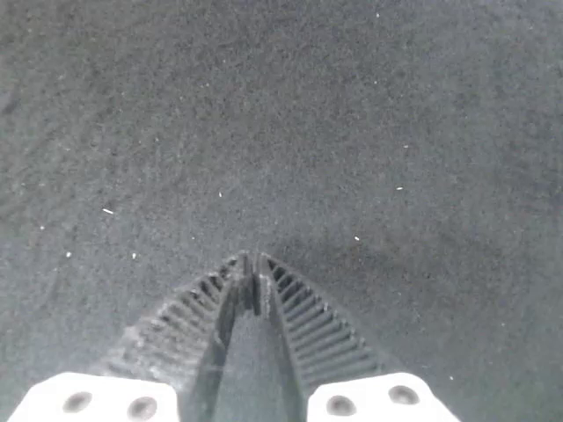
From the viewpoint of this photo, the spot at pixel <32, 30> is 164 mm away.
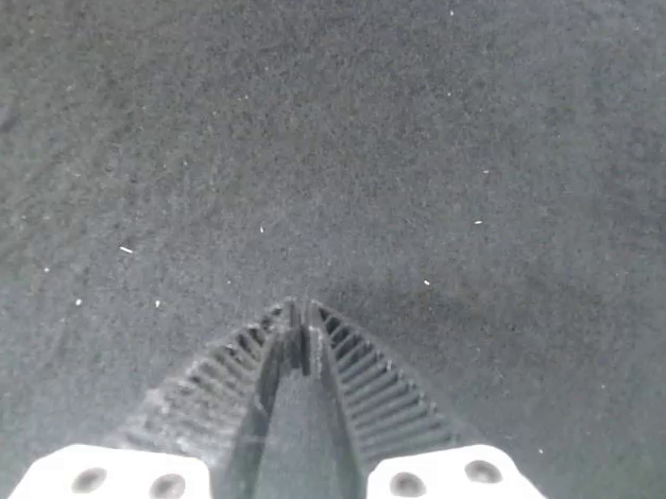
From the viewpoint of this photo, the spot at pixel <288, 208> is 144 mm away.
